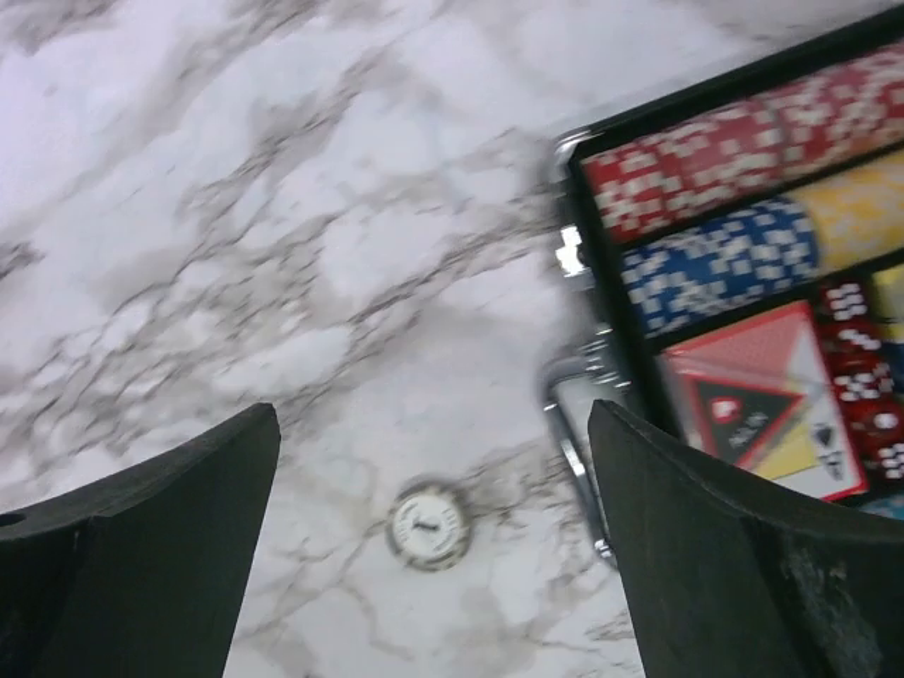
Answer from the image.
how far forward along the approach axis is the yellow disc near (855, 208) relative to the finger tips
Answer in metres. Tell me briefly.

0.099m in the pointing direction.

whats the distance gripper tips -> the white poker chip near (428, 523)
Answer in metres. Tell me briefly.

0.145m, roughly.

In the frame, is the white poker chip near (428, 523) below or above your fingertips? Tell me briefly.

In the frame, the white poker chip near (428, 523) is below the fingertips.

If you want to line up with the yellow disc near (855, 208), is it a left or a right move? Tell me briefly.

right

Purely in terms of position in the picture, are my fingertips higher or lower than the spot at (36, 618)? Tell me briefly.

In the picture, the fingertips appear higher than the spot at (36, 618).

